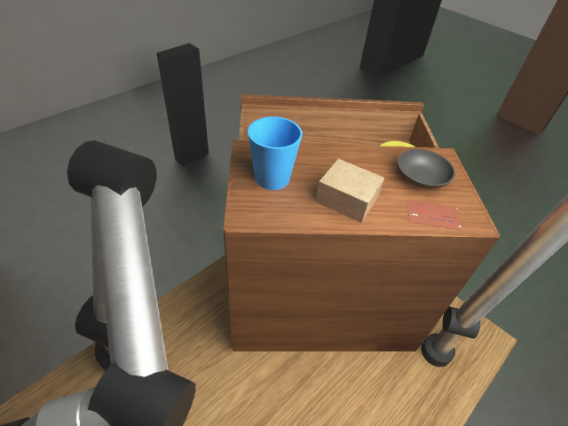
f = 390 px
far object the surface at column 79, row 223 vs the box at column 349, row 190:
surface at column 79, row 223
spatial distance the bowl at column 425, row 169 to the cup at column 273, row 159 (centimeters):
30.9
farther from camera (the card at column 433, row 214 vs the surface at column 386, row 316):
surface at column 386, row 316
line length the card at column 433, row 214 to the box at column 349, row 190 (centimeters):
16.0
the bowl at column 425, row 169 depth value (centimeters):
73.3
the cup at column 273, row 159 distance from viewpoint (centimeters):
60.9
Euclidean the surface at column 386, row 316–the surface at column 381, row 371 (centimeters):
17.8
